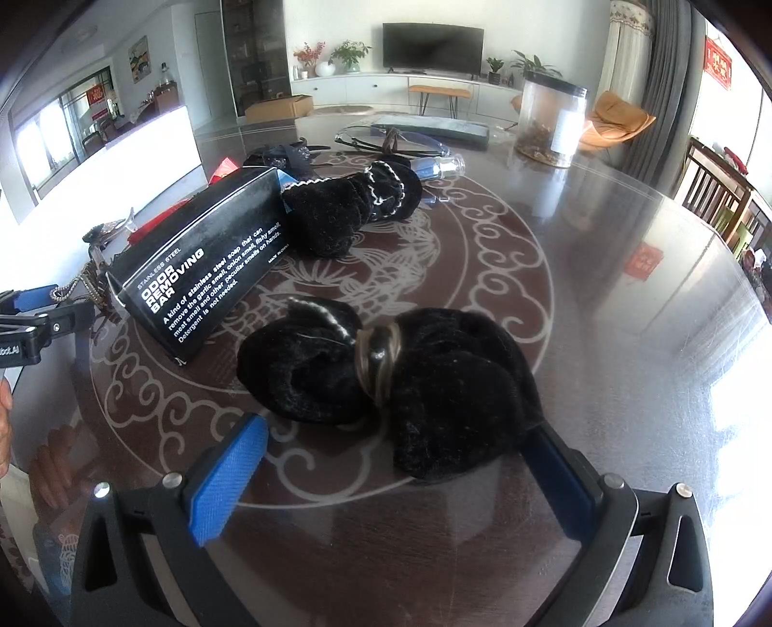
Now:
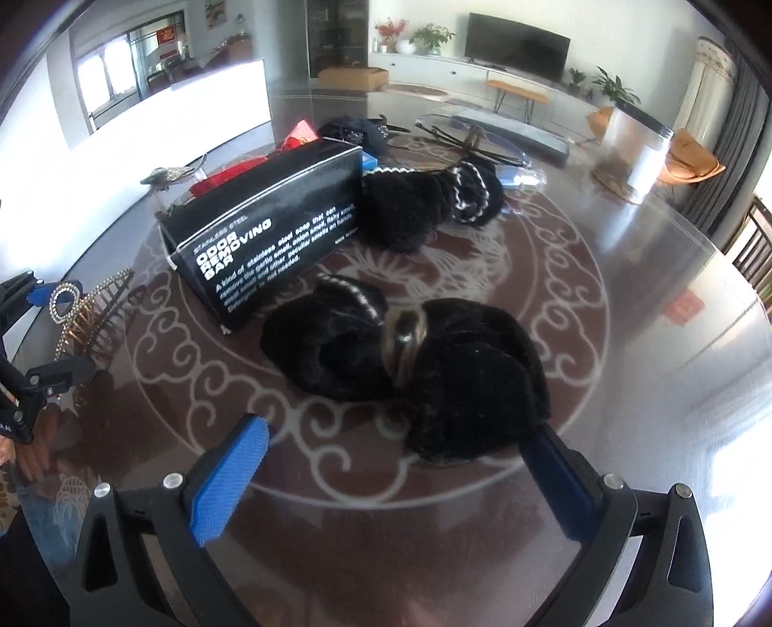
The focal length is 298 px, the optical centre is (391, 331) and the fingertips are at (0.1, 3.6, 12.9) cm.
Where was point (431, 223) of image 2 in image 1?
[351, 224]
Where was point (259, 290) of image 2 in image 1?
[205, 318]
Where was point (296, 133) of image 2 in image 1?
[221, 170]
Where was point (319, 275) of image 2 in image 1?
[262, 296]
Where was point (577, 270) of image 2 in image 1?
[509, 238]
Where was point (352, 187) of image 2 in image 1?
[275, 207]
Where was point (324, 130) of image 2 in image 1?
[248, 162]
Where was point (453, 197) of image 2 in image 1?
[369, 195]
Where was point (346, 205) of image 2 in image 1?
[272, 225]
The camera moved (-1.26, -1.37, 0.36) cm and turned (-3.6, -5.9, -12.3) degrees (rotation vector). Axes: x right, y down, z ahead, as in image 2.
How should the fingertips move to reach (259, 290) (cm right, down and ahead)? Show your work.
In image 1: (205, 318)
Lens distortion: too large to triangulate
Depth ≈ 13.5 cm
Right of the camera ≈ -6.4 cm
Down from the camera ≈ -2.0 cm
From the fingertips = (right, down, depth) - fingertips = (-6.4, -2.0, 13.5) - (0.1, 3.6, 12.9) = (-6.5, -5.6, 0.6) cm
Between the fingers? no
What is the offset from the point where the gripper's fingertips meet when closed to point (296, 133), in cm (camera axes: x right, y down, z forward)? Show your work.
In image 1: (221, 170)
Lens distortion: too large to triangulate
Depth ≈ 20.6 cm
Right of the camera ≈ -8.1 cm
Down from the camera ≈ -17.1 cm
From the fingertips = (right, down, depth) - fingertips = (-8.1, -17.1, 20.6) - (0.1, 3.6, 12.9) = (-8.2, -20.7, 7.7) cm
Between the fingers? no
